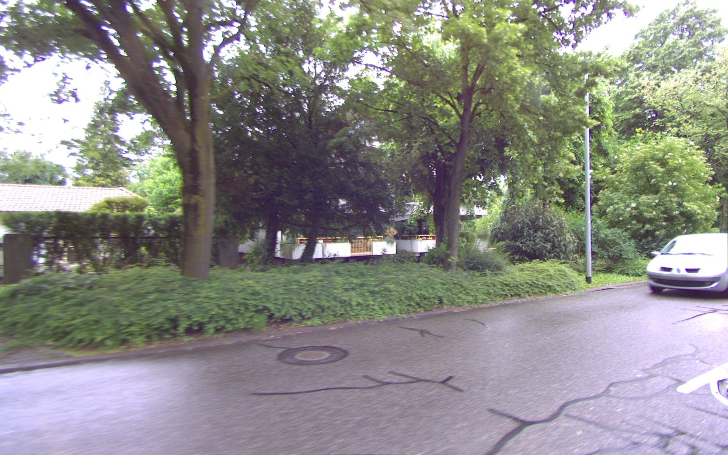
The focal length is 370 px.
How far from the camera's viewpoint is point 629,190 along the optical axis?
54.6 feet

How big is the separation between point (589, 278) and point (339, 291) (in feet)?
32.3

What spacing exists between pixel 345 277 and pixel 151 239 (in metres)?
5.59

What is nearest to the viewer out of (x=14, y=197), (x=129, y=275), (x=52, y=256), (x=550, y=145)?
(x=129, y=275)

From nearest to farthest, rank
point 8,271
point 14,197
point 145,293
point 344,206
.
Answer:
point 145,293
point 8,271
point 344,206
point 14,197

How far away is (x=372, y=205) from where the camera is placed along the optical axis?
1324 centimetres

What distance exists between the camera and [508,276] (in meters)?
9.76

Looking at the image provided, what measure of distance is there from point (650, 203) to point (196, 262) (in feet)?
57.3

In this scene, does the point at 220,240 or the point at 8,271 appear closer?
the point at 8,271

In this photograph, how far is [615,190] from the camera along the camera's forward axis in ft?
55.6

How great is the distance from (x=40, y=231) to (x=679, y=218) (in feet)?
70.3

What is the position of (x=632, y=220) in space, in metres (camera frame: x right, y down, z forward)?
(11.28, -0.40, 15.87)

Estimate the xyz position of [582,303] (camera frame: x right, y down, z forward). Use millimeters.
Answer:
(4859, 1583, 8416)

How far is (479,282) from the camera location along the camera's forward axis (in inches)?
372

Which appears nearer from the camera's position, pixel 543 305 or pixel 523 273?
pixel 543 305

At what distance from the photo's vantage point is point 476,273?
1097cm

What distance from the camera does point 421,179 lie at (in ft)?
56.0

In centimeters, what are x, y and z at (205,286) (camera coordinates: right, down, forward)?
(-279, 92, 644)

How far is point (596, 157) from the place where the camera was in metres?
20.7

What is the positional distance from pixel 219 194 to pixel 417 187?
9917mm

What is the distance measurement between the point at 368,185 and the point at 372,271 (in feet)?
17.6

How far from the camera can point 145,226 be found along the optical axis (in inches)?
379
